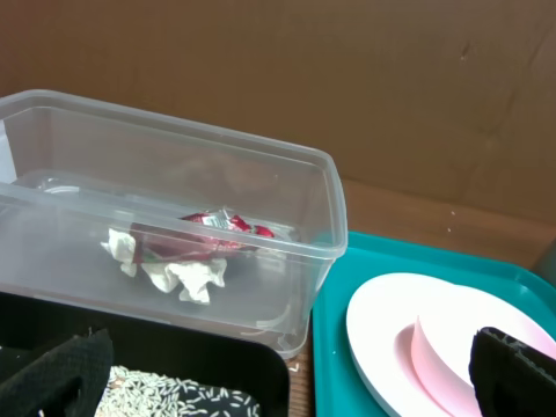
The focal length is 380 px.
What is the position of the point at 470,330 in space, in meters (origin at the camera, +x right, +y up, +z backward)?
(0.155, -0.098, -0.294)

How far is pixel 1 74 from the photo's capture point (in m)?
0.61

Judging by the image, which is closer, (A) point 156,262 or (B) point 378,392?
(B) point 378,392

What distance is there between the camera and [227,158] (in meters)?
0.41

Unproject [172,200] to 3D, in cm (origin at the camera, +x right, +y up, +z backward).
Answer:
(-12.2, 0.9, -44.0)

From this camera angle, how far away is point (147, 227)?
249 millimetres

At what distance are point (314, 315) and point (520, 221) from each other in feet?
1.63

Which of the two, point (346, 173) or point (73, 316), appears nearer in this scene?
point (73, 316)

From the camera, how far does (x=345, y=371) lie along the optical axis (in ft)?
0.97

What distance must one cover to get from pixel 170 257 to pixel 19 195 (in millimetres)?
104

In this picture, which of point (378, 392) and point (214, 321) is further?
point (214, 321)

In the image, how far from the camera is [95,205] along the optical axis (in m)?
0.24

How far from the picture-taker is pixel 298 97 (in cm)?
57.3

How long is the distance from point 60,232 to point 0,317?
0.06 metres

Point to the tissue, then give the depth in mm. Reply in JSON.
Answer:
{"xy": [172, 269], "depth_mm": 303}

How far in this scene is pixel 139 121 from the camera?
393mm

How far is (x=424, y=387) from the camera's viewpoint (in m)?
0.28

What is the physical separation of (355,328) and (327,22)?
41.4cm
